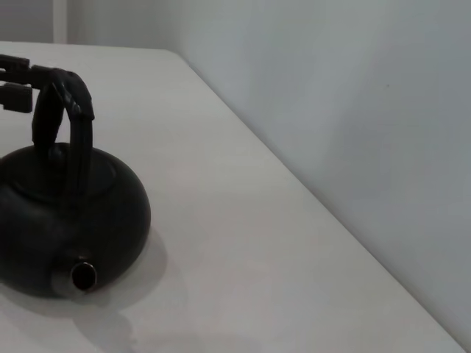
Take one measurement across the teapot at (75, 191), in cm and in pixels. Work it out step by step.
Physical size ≈ 14.0 cm
Edges: (75, 73), (75, 297)
Size in the image = 297 - 73 = 224 px
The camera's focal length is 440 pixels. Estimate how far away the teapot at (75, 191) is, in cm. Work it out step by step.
Distance = focal length × physical size / size in the image = 440 × 14.0 / 224 = 27.5 cm
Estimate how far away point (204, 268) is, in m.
0.40
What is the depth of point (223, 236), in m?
0.43
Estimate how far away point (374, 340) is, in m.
0.38
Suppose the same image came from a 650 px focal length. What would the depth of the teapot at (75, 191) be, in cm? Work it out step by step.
Distance = focal length × physical size / size in the image = 650 × 14.0 / 224 = 40.6 cm
